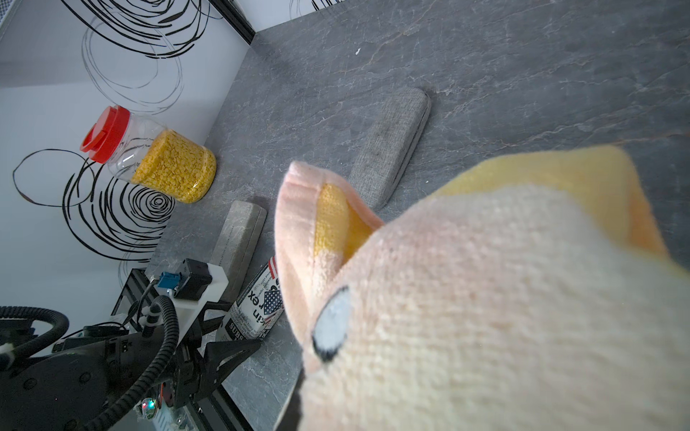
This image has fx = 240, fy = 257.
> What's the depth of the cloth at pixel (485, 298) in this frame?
Its depth is about 0.047m.
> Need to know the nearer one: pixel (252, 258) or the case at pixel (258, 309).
Pretty sure it's the case at pixel (258, 309).
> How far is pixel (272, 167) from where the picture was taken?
About 0.471m.
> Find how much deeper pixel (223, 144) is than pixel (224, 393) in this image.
Close to 0.242m.
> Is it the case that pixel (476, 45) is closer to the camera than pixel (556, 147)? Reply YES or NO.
NO
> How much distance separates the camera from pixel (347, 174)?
Its depth is about 0.365m.
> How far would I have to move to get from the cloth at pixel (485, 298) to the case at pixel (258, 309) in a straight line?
My estimate is 0.335m.
